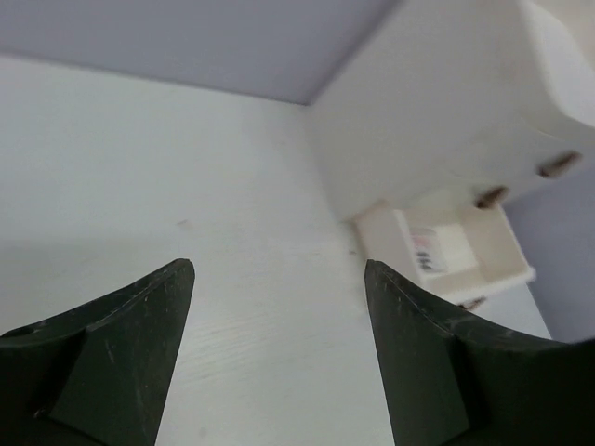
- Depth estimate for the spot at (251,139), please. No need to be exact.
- 41 cm
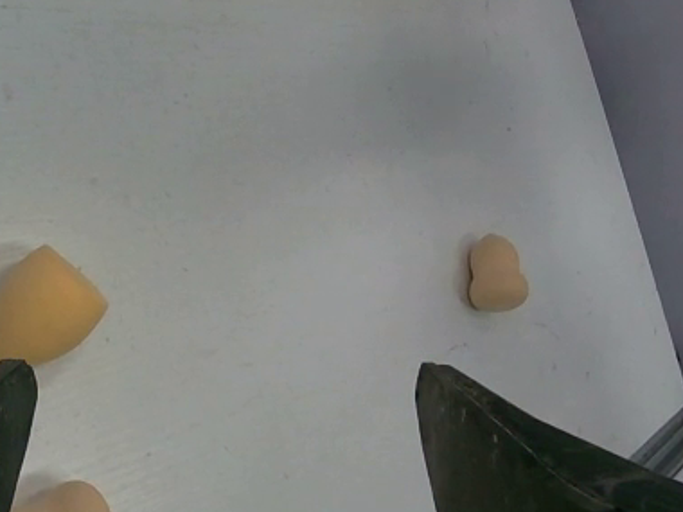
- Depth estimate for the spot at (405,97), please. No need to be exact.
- 51 cm
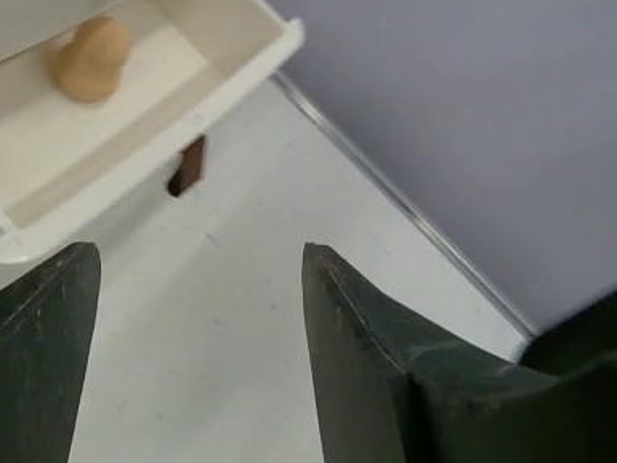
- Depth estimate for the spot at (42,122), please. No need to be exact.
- 34 cm
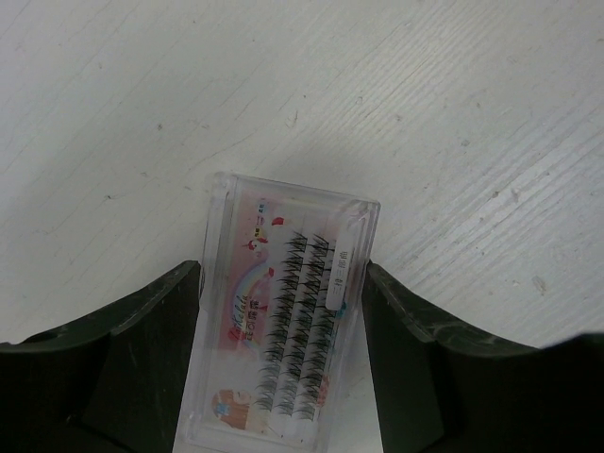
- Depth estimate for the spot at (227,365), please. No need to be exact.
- 16 cm
